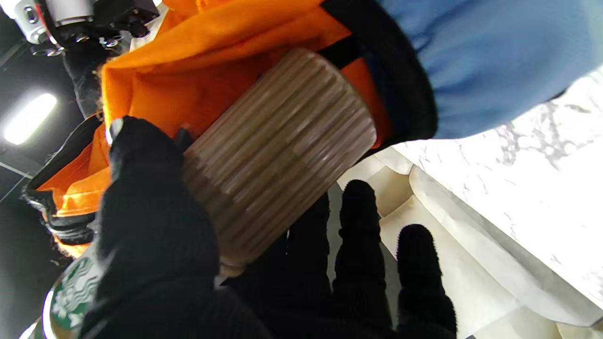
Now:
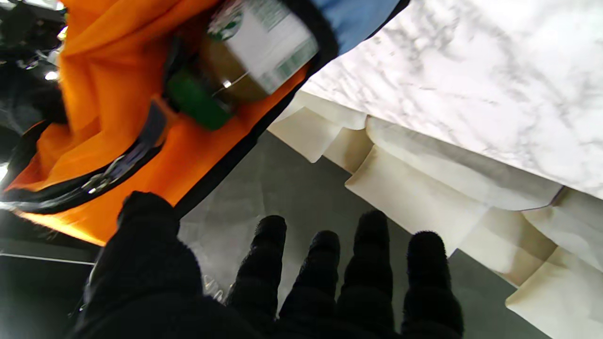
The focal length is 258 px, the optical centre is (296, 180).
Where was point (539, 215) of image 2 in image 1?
[575, 334]
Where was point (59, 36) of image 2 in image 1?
[147, 26]
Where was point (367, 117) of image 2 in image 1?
[414, 165]
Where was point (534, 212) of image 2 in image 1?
[571, 329]
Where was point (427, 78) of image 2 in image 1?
[511, 172]
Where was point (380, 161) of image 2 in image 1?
[415, 214]
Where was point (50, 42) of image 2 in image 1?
[136, 30]
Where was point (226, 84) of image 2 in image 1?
moved
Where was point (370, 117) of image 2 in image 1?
[417, 167]
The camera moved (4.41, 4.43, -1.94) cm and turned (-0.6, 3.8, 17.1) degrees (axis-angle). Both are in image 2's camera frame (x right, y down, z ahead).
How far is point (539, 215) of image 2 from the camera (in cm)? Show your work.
Match in image 1: (575, 334)
Lens distortion: too large to triangulate
Estimated depth: about 48.9 cm
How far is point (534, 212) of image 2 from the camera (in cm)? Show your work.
Match in image 1: (571, 329)
Lens distortion: too large to triangulate
Estimated depth: about 49.4 cm
